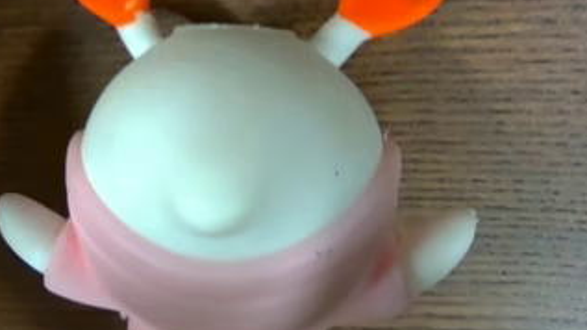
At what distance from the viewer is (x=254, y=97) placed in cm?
7.9

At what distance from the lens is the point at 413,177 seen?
125mm

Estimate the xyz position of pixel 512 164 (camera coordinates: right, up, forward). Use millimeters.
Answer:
(42, 0, 124)

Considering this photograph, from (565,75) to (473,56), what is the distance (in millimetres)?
17

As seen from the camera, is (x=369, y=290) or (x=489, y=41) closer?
(x=369, y=290)

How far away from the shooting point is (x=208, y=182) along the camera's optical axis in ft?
0.248

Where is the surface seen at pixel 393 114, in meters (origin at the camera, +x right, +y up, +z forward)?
(0.019, 0.010, 0.120)

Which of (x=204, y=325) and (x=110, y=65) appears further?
(x=110, y=65)

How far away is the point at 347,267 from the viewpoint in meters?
0.085

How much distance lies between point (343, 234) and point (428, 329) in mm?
65

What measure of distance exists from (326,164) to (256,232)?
1.3cm

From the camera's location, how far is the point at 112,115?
82mm

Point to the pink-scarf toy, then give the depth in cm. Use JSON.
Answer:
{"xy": [226, 223], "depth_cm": 7.6}

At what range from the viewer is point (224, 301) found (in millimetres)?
81

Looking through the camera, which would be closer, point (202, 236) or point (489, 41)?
point (202, 236)

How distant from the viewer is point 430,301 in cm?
13.4

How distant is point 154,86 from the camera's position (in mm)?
80

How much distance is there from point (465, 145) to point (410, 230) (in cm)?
3.1
